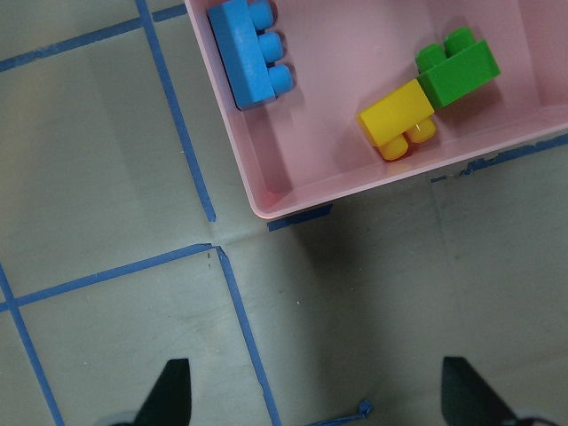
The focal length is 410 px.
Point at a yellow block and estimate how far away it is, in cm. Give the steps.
Location: (403, 113)
Edge pixels: (371, 140), (429, 103)
Span in pixels = √((429 - 371)² + (140 - 103)²) = 69 px
Real span ≈ 6.6 cm
Depth = focal length · real span / span in pixels = 410 · 6.6 / 69 = 39.2 cm
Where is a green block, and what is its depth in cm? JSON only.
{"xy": [453, 73], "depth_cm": 39.3}
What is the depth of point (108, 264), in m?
0.450
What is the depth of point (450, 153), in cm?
37.0
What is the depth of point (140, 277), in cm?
45.2
